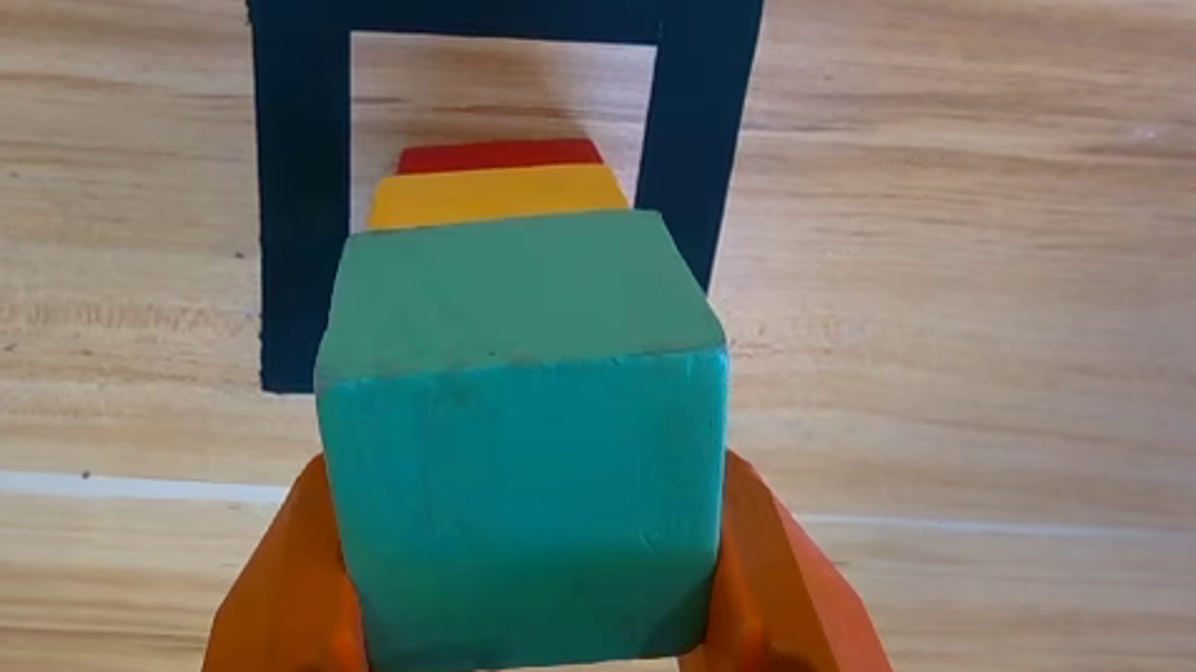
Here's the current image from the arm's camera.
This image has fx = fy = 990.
Jaw opening for the green cube? [millimetres]

41 mm

